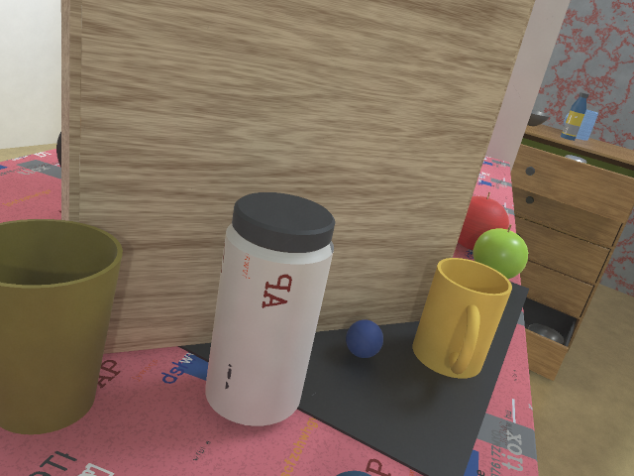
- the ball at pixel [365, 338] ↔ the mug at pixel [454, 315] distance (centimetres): 7.8
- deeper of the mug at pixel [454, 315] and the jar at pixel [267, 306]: mug
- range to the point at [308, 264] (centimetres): 32.1
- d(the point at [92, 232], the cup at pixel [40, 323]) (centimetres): 7.8
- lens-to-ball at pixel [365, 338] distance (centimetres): 45.1
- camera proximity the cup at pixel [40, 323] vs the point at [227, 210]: cup at pixel [40, 323]
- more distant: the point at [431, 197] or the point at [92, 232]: point at [431, 197]
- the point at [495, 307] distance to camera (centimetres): 44.1
